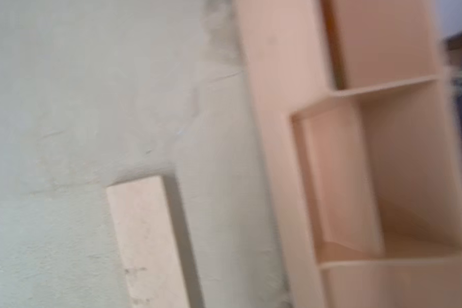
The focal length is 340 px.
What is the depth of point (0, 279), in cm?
17.7
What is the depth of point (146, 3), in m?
0.21
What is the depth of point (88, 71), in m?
0.20
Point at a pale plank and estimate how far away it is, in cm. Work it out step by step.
Location: (152, 271)
Opposite edges: (124, 271), (180, 259)
Apparent size = √((180 − 124)² + (271 − 259)²) = 57 px
Actual size ≈ 3.0 cm
Depth = focal length × actual size / apparent size = 340 × 3.0 / 57 = 17.9 cm
